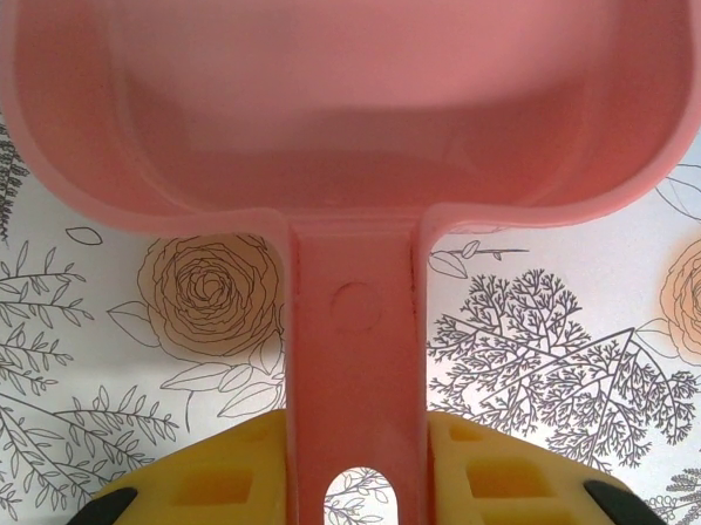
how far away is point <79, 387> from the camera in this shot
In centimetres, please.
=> It's roughly 12.3 cm from the lens.
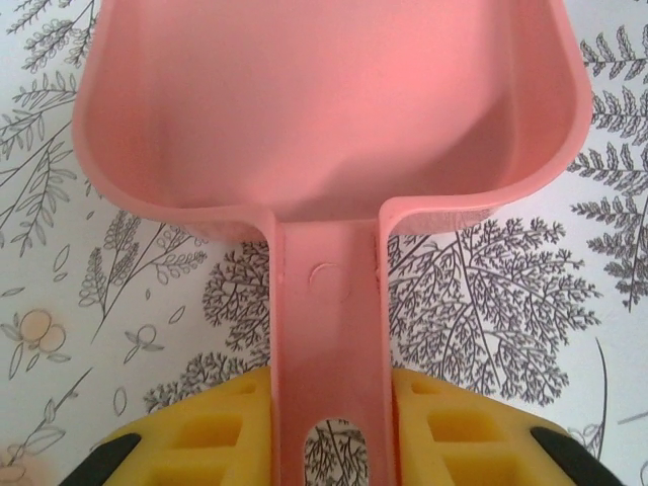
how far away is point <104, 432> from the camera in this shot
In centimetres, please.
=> It's roughly 11.4 cm from the lens.
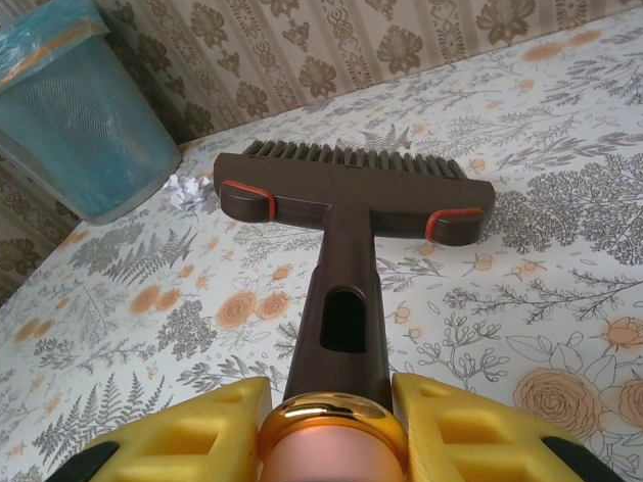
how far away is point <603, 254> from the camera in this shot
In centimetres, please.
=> It's roughly 24.8 cm from the lens.
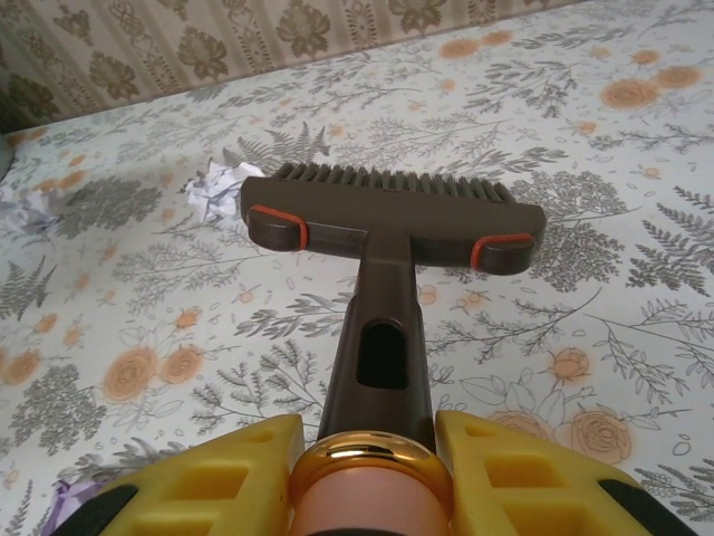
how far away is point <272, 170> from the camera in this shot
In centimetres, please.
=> It's roughly 41.3 cm from the lens.
